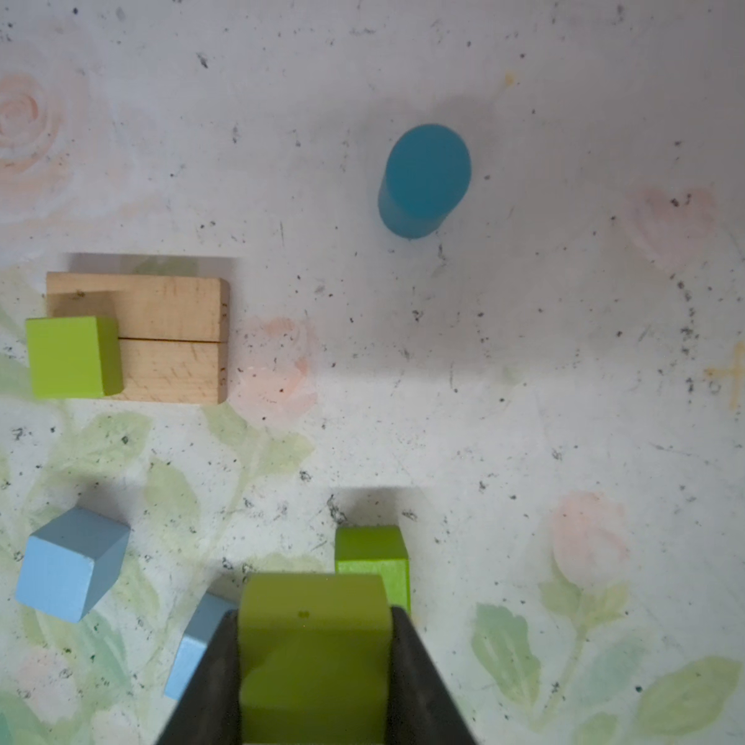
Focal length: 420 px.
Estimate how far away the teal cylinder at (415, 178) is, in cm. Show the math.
Actual size ≈ 2.9 cm
Endpoints: (386, 169), (463, 195)
Size in pixels = √((463 - 386)² + (195 - 169)²) = 81 px
Distance from the camera = focal length · actual size / size in pixels = 420 · 2.9 / 81 = 15.0 cm
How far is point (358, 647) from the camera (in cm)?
8.1
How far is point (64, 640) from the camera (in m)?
0.211
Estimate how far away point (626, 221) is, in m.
0.173
